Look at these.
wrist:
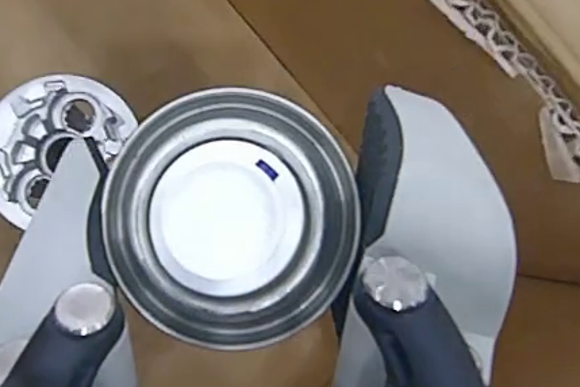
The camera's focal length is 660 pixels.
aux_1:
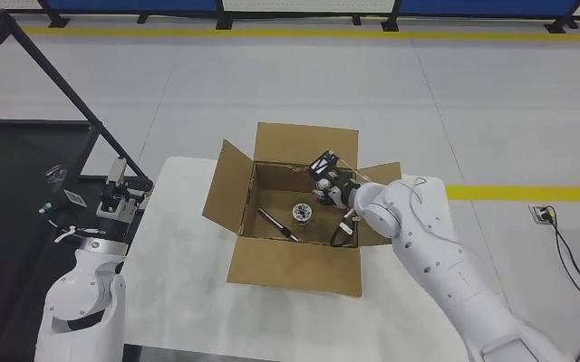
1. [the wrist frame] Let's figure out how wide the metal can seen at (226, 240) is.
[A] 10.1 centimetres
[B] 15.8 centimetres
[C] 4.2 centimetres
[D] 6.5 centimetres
[C]
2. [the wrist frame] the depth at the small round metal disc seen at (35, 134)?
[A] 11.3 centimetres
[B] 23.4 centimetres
[B]
